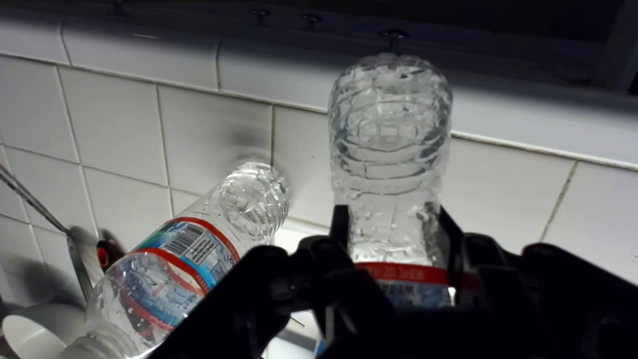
| point [27, 280] distance to camera | 0.539 m |
| distant one of point [410, 288], point [301, 109] | Point [301, 109] |
| further back: point [424, 223] or point [484, 194] | Point [484, 194] |
| point [27, 328] distance from lens | 0.510 m |
| lens-to-point [206, 136] distance | 0.333 m |
